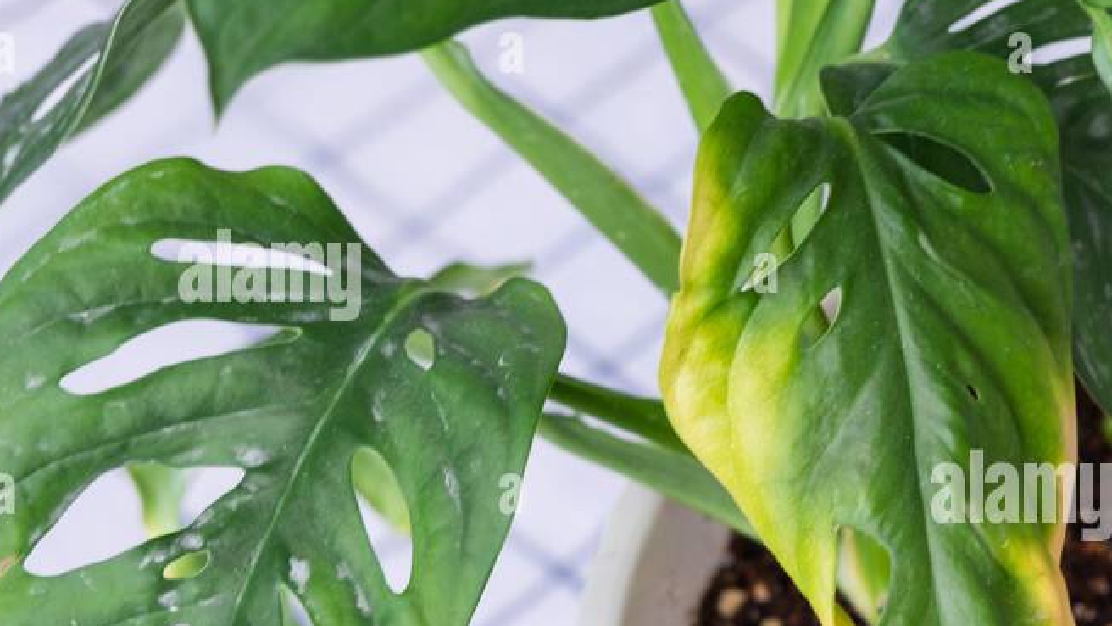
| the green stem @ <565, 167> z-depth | 0.611 meters |
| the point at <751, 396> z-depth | 0.515 meters |
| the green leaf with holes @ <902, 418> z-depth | 0.519 meters |
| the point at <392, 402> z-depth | 0.540 meters |
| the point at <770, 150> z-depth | 0.526 meters |
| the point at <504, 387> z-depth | 0.529 meters |
